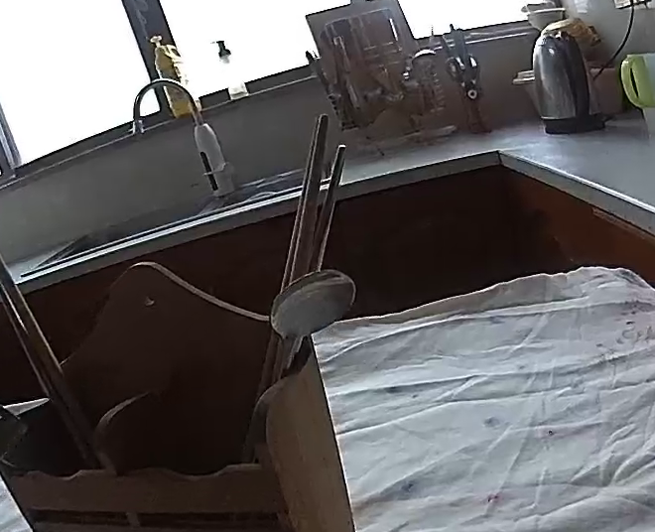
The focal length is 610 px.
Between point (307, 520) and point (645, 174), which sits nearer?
point (307, 520)

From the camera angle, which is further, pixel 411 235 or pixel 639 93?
pixel 411 235

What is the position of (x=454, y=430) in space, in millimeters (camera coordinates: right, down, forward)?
(85, 104, 386)

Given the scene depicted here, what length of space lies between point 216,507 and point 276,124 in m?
1.874

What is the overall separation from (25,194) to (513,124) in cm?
168.2

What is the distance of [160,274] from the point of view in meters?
0.261

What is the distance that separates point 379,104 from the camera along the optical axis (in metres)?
1.864

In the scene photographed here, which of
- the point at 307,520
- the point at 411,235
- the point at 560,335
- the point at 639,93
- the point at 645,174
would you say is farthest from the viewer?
the point at 411,235

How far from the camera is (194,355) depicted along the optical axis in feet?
0.854

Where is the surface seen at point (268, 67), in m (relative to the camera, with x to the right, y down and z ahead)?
(-0.185, -0.721, 2.134)

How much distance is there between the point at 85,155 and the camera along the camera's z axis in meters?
2.025

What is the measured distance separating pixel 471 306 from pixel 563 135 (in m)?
0.905

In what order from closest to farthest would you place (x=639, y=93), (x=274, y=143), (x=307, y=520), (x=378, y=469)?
(x=307, y=520) → (x=378, y=469) → (x=639, y=93) → (x=274, y=143)

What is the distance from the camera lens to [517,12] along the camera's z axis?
210.8 centimetres

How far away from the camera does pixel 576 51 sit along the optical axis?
1.413 m

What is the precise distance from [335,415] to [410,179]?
0.969 m

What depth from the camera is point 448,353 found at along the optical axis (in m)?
0.486

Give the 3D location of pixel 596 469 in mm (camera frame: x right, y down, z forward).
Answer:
(157, 105, 309)

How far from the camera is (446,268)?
1438 millimetres

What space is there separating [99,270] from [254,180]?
0.737 metres

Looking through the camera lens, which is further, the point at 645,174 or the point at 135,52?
the point at 135,52

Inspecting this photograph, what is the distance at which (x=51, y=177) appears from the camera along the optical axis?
2.039m

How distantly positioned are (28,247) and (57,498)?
6.884 feet
